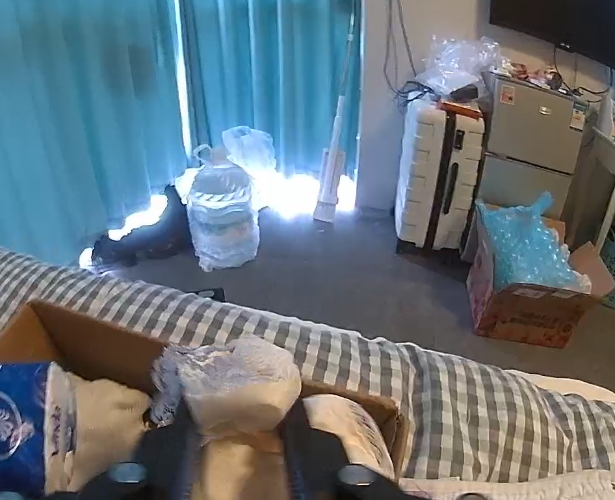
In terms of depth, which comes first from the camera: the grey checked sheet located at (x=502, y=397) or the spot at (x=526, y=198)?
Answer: The grey checked sheet located at (x=502, y=397).
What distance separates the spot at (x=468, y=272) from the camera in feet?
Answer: 5.2 feet.
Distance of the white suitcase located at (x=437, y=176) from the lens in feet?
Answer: 4.7 feet.
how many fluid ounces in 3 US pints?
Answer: 3 US pints is 48 US fluid ounces.
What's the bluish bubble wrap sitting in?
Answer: an open cardboard box
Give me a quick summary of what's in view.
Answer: A cluttered room with teal curtains, an upright suitcase by a small fridge, a box of bubble wrap on the floor, and a checked bed with an open cardboard box in the foreground.
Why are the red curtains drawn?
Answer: The curtains are teal, not red, and the photo doesn't show why they're drawn.
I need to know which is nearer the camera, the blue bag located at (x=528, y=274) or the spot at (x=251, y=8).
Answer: The blue bag located at (x=528, y=274).
